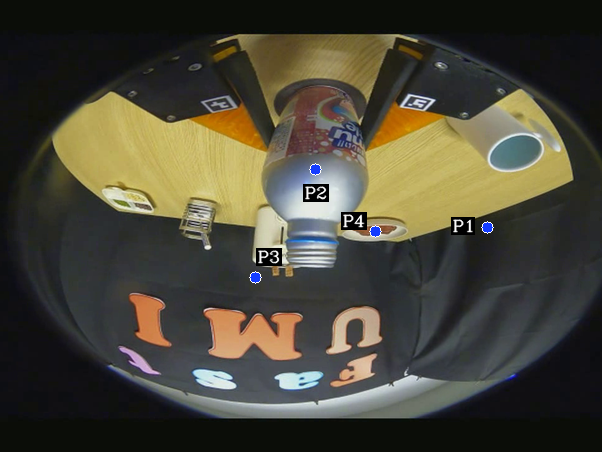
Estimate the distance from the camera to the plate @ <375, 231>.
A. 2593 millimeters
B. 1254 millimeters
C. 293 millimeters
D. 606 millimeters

D. 606 millimeters

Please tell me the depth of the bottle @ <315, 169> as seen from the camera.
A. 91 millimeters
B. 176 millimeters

A. 91 millimeters

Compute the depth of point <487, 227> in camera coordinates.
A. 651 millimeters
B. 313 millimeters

A. 651 millimeters

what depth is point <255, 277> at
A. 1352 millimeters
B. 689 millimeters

B. 689 millimeters

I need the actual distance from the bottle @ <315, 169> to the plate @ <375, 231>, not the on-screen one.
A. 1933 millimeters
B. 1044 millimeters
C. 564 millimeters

C. 564 millimeters

